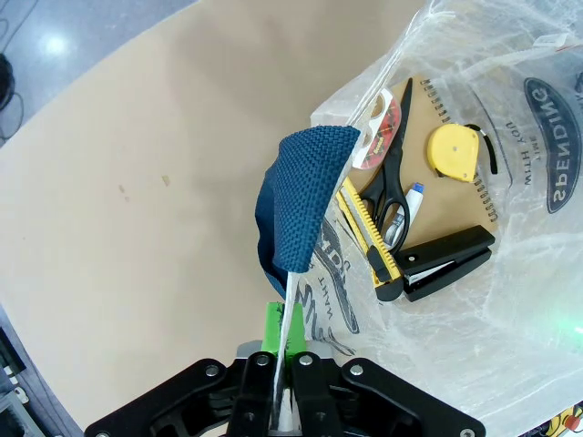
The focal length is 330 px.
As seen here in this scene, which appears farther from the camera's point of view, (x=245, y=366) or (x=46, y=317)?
(x=46, y=317)

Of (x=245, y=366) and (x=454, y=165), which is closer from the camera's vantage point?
(x=245, y=366)

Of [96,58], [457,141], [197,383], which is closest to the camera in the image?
[197,383]

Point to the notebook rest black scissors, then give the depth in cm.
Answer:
(393, 182), 30.1 cm

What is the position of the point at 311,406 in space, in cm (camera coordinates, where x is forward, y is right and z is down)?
(8.4, 0.7, 5.1)

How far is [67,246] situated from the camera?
35.9 cm

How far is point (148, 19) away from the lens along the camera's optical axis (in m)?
1.15

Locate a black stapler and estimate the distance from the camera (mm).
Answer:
(447, 262), 294 mm

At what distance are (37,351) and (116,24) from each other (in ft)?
4.57

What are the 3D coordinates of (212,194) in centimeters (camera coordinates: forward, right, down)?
(36.3, -8.1, -3.5)

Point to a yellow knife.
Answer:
[369,240]

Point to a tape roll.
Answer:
(379, 137)

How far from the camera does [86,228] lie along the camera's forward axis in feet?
1.18

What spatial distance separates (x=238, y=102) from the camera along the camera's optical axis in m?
0.35

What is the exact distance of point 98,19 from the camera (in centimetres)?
113.6

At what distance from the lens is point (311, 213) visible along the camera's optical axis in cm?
12.4

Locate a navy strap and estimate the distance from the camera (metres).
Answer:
(301,199), 0.125 metres

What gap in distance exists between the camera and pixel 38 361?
0.37 metres

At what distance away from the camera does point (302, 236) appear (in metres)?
0.13

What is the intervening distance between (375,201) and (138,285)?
28.6 centimetres

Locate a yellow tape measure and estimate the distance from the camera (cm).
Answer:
(453, 151), 30.0 cm

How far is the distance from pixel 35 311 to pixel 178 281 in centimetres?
23.7

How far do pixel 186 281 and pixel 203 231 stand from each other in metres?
0.06
